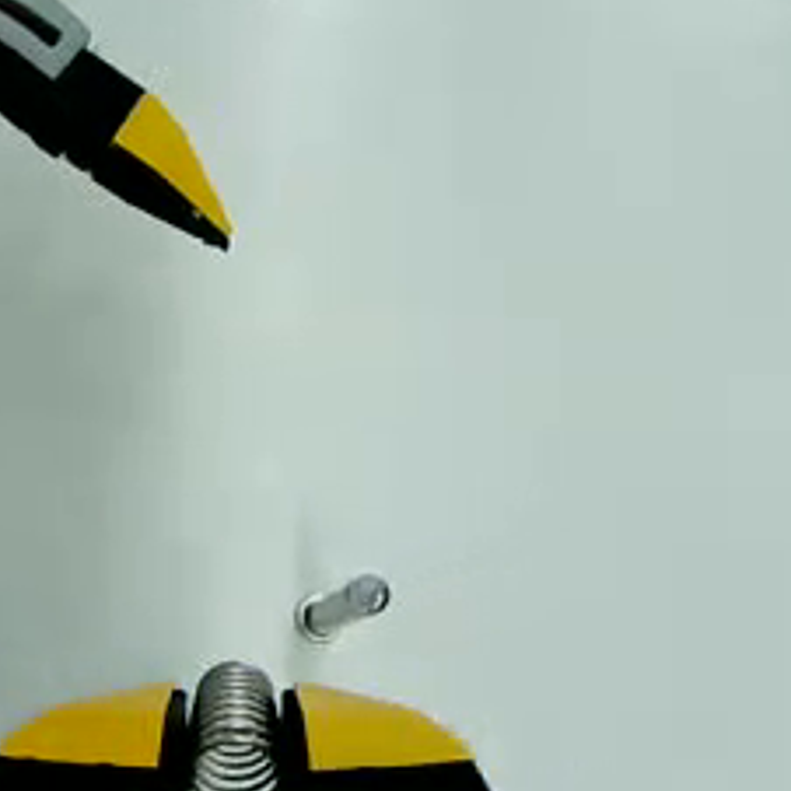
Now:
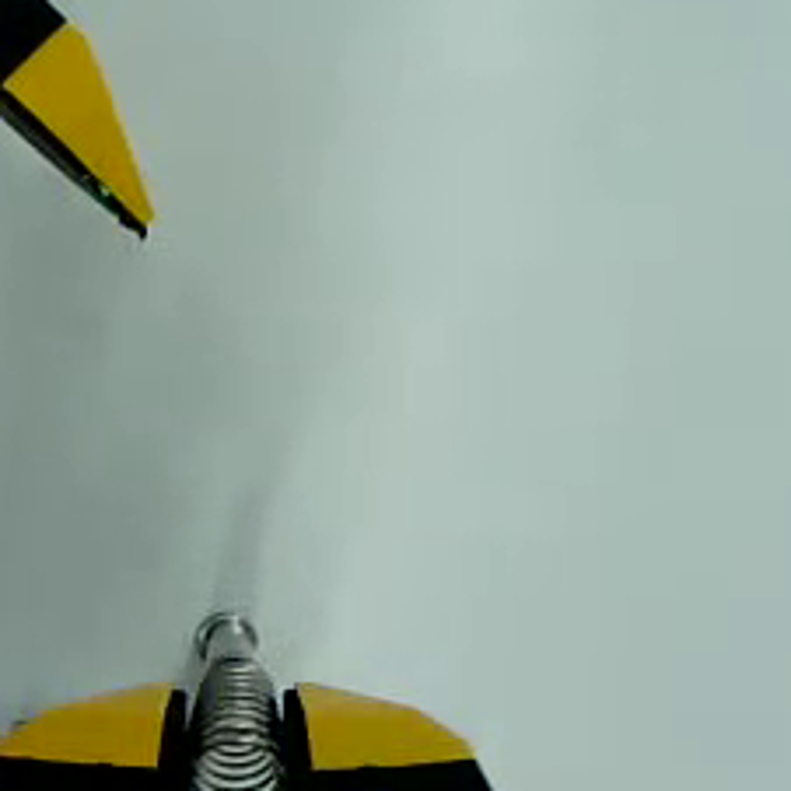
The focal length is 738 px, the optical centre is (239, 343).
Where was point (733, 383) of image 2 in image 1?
[633, 336]
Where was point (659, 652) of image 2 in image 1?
[648, 545]
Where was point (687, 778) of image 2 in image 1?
[710, 640]
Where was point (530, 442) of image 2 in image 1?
[496, 411]
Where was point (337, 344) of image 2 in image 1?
[335, 370]
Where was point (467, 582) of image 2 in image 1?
[485, 524]
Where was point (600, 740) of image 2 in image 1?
[629, 624]
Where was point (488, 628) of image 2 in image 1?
[512, 555]
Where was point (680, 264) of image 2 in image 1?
[567, 260]
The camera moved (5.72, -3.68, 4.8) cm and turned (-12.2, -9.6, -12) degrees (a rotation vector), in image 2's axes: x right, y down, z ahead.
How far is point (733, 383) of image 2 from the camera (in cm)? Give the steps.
Same point in image 1: (633, 336)
Lens distortion: too large to triangulate
Estimated depth ≈ 22.9 cm
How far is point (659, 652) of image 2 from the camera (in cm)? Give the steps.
Same point in image 1: (648, 545)
Lens distortion: too large to triangulate
Estimated depth ≈ 20.5 cm
